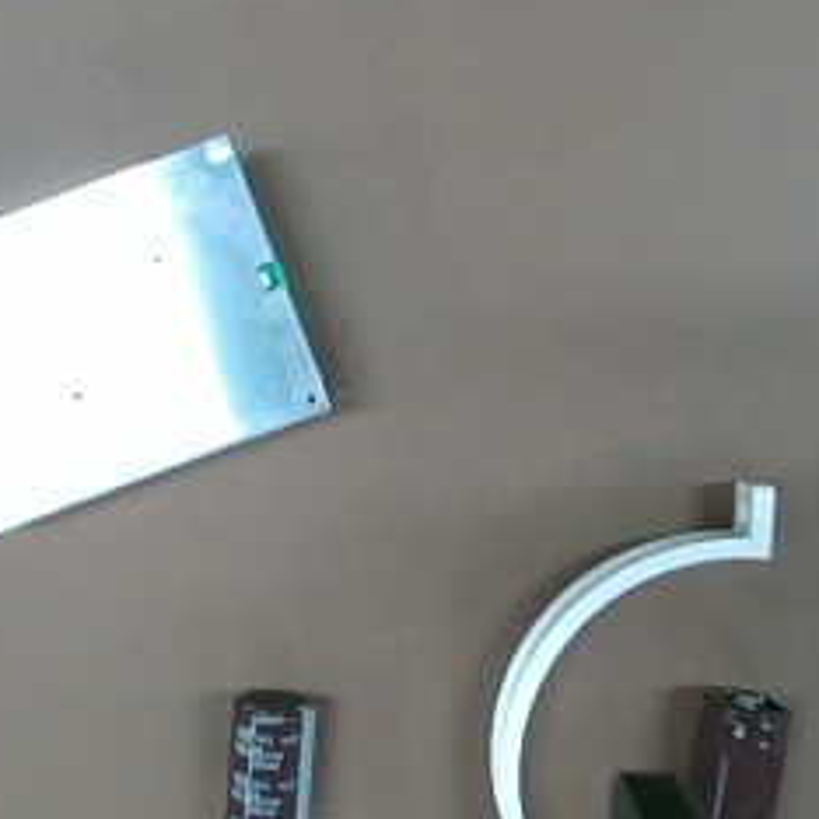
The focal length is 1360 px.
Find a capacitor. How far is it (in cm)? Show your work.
Location: (271, 722)
Edges: (229, 763), (313, 769)
Apparent span = √((313 - 229)² + (769 - 763)²) = 84 px
True span ≈ 2.9 cm
Depth = focal length · true span / apparent span = 1360 · 2.9 / 84 = 47.0 cm
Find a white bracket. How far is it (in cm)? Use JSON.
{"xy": [747, 544], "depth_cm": 46.2}
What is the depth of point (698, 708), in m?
0.491
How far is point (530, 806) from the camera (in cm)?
49.4
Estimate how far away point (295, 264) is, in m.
0.491
